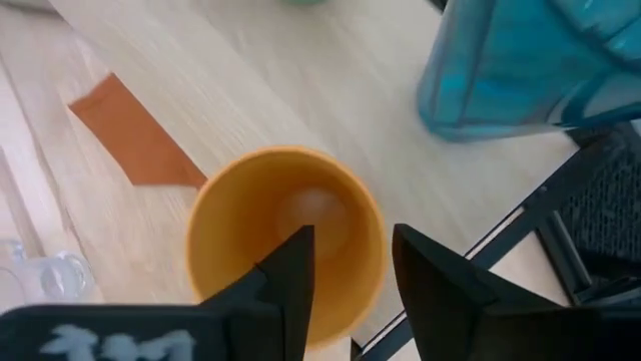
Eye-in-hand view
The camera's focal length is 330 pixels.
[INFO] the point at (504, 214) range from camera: 209 millimeters
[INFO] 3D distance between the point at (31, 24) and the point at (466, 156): 531 millimeters
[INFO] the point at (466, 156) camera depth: 213 millimeters
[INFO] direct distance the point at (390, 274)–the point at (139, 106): 346 millimeters
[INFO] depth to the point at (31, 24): 404 millimeters
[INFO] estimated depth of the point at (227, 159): 229 millimeters
